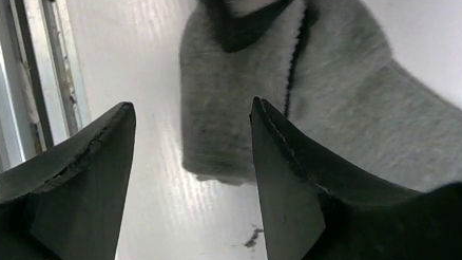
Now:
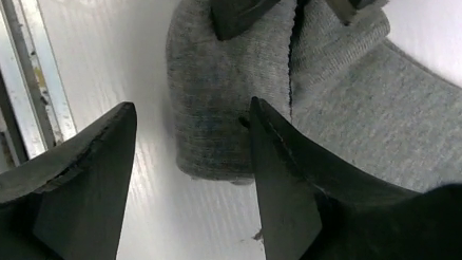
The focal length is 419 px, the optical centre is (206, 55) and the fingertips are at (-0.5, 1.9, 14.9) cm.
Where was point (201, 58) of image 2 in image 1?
[205, 65]
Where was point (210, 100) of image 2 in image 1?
[209, 102]
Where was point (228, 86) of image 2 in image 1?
[227, 91]
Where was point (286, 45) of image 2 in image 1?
[287, 60]
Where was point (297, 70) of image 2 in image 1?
[301, 86]
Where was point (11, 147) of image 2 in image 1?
[41, 138]
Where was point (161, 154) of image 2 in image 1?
[172, 156]
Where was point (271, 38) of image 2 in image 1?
[272, 52]
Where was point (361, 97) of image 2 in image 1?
[368, 119]
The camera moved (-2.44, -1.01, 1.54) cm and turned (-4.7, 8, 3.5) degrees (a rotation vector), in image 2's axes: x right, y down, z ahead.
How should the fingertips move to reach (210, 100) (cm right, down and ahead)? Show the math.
Same point in image 1: (209, 102)
Lens distortion: small
Corrected for the turn = (209, 102) rotated by (4.7, -8, -3.5) degrees = (152, 69)
Disparity in x = 152 - 210 = -58 px
Pixels from centre = 152 - 206 = -54 px
Depth = (focal length × move right - pixels from centre × move ahead) / disparity = (419 × (-2.44) - (-54) × 1.54) / (-58) = (-1022.36 - (-83.16)) / (-58) = -939.2 / (-58) = 16.2 cm
Right of the camera = (x - centre x) × depth / focal length = (210 - 206) × 16.2 / 419 = 0.2 cm
Down from the camera = (y - centre y) × depth / focal length = (100 - 55) × 16.2 / 419 = 1.7 cm
From the fingertips = (right, down, depth) - fingertips = (0.2, 1.7, 16.2) - (-0.5, 1.9, 14.9) = (0.7, -0.2, 1.3) cm
Would closing now pinch that exact spot? maybe
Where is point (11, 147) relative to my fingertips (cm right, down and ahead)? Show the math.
Same point in image 1: (41, 138)
Lens distortion: small
Corrected for the turn = (41, 138) rotated by (4.7, -8, -3.5) degrees = (-23, 119)
Disparity in x = -23 - 11 = -34 px
Pixels from centre = -23 - 206 = -229 px
Depth = (focal length × move right - pixels from centre × move ahead) / disparity = (419 × (-2.44) - (-229) × 1.54) / (-34) = (-1022.36 - (-352.66)) / (-34) = -669.7 / (-34) = 19.7 cm
Right of the camera ≈ -9.3 cm
Down from the camera ≈ 4.3 cm
From the fingertips = (right, down, depth) - fingertips = (-9.3, 4.3, 19.7) - (-0.5, 1.9, 14.9) = (-8.8, 2.4, 4.8) cm
Would closing now pinch that exact spot? no
